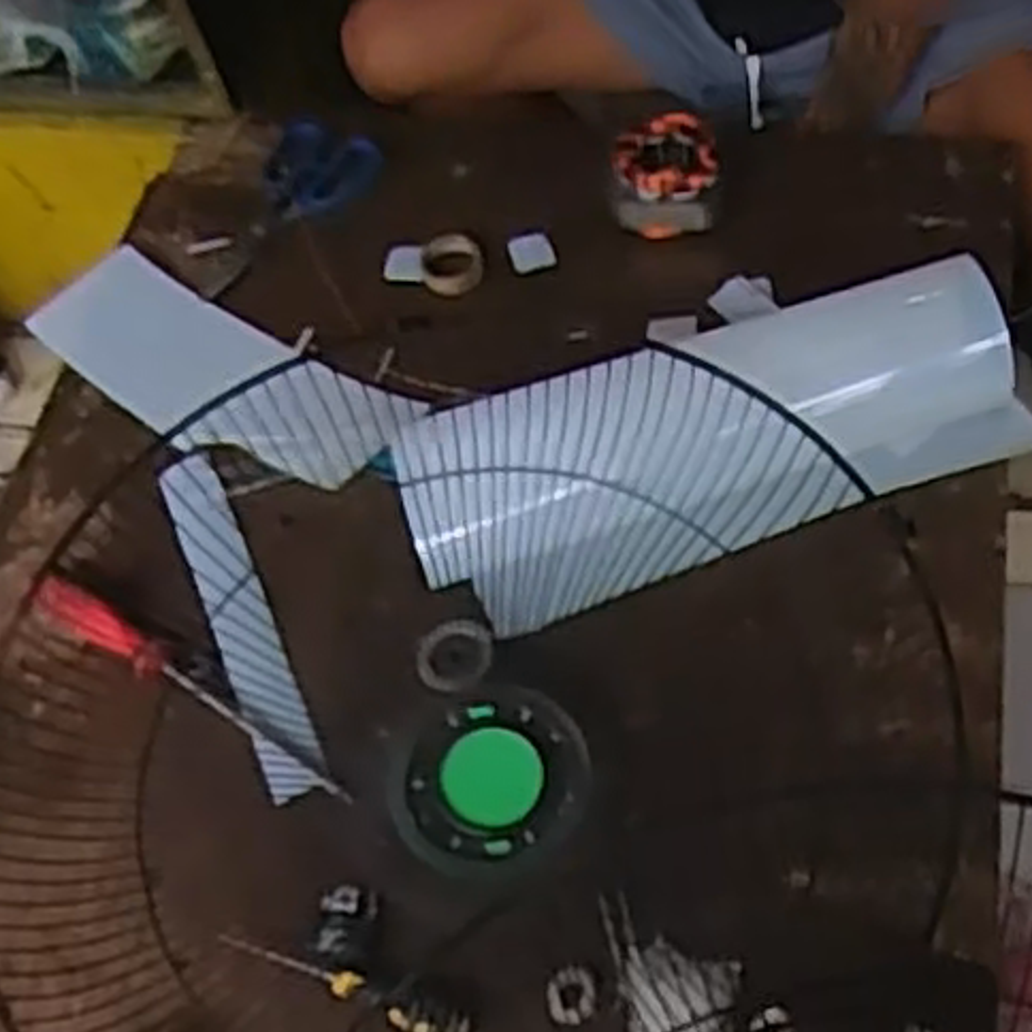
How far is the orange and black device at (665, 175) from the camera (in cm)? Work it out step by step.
Edges: (665, 112), (665, 240)
Real size ≈ 9.0 cm
Size in pixels = 240 − 112 = 128 px
Focal length ≈ 1430 px
Depth = focal length × real size ÷ size in pixels = 1430 × 9.0 ÷ 128 = 100.5 cm
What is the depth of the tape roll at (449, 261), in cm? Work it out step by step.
Edges: (453, 233), (453, 297)
Real size ≈ 4.5 cm
Size in pixels = 297 − 233 = 64 px
Depth = focal length × real size ÷ size in pixels = 1430 × 4.5 ÷ 64 = 100.5 cm
